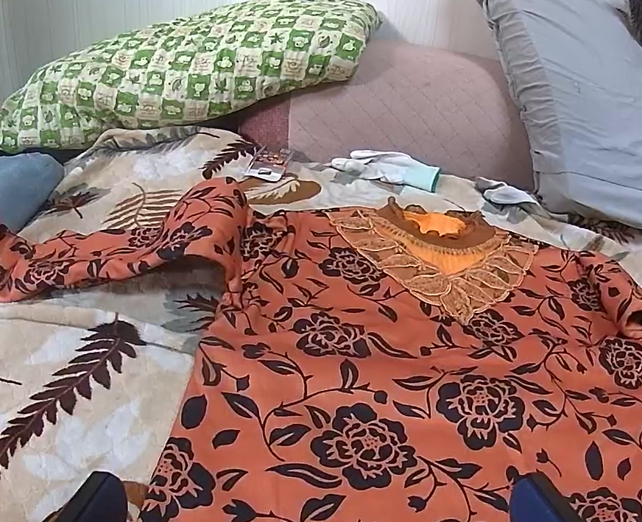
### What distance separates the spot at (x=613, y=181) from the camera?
Around 22.6 inches

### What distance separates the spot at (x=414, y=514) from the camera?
Around 9.9 inches

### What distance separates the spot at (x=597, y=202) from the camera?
Around 22.6 inches

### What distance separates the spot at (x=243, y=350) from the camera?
Around 13.8 inches

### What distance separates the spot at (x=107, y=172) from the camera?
Around 25.6 inches

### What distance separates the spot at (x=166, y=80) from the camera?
Around 25.1 inches

